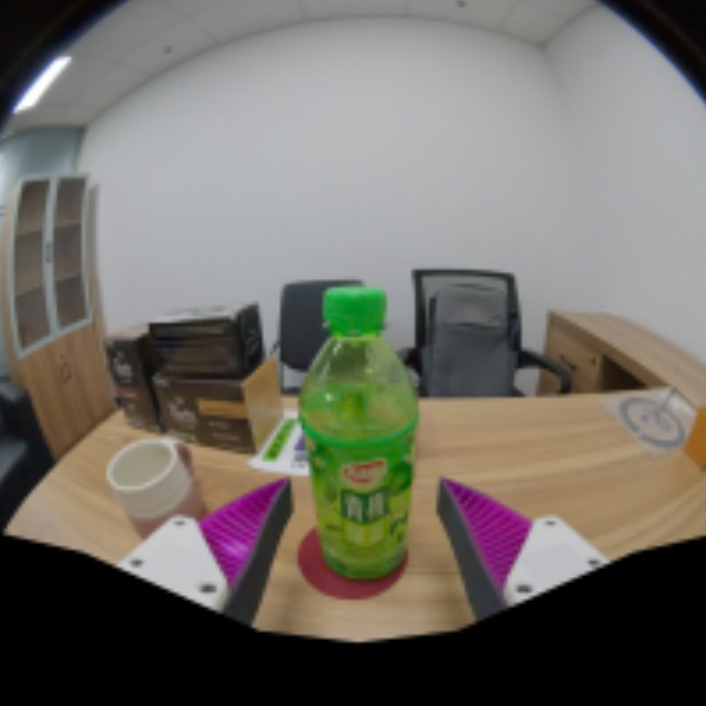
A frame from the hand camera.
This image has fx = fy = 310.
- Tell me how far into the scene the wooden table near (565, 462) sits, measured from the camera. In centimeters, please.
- about 28.4 cm
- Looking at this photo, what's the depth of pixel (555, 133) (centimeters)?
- about 105.9 cm
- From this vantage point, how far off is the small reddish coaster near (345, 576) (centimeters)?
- about 18.5 cm
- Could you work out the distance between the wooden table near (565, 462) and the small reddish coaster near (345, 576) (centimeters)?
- about 27.8 cm
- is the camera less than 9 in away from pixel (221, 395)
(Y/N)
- N
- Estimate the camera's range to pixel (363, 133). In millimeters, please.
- about 1238 mm
